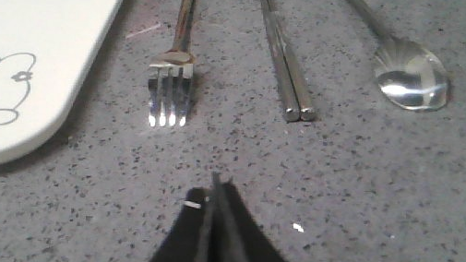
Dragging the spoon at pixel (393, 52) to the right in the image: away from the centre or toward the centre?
away from the centre
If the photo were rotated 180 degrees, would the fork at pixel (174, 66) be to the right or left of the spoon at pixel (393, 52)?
right
